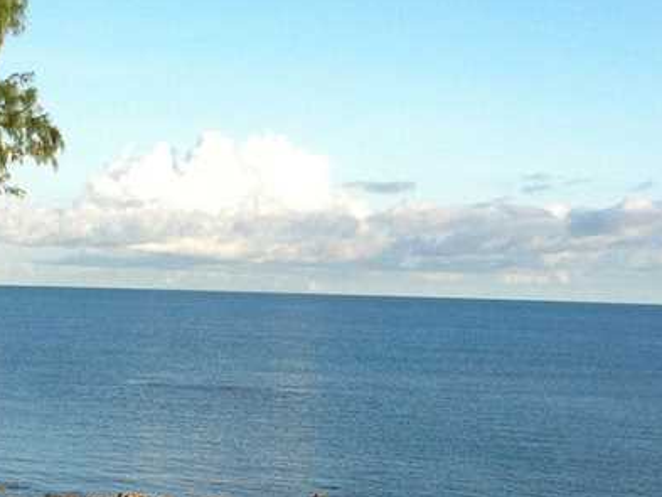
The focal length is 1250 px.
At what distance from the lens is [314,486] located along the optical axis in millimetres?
53056

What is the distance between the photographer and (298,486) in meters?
52.7

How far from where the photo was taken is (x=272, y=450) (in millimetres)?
63534

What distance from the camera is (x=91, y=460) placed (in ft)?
185

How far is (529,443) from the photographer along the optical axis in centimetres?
7045

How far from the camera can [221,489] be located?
166 feet

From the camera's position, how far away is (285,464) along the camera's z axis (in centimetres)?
5878

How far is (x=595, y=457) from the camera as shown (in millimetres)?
65688

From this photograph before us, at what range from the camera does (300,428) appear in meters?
73.9
